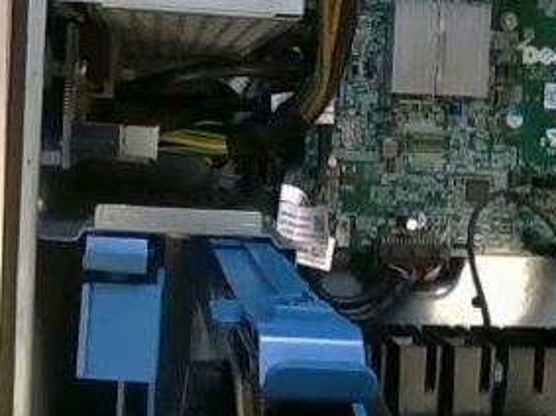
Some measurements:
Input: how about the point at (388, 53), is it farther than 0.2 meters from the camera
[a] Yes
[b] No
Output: [a]
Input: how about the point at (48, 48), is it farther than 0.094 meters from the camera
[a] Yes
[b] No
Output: [a]
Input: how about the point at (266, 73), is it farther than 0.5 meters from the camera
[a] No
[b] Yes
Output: [a]
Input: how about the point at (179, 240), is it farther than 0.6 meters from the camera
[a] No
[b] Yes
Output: [a]
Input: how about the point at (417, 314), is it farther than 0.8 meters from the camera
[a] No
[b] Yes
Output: [a]
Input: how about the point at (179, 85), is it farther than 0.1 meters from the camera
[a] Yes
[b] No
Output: [a]
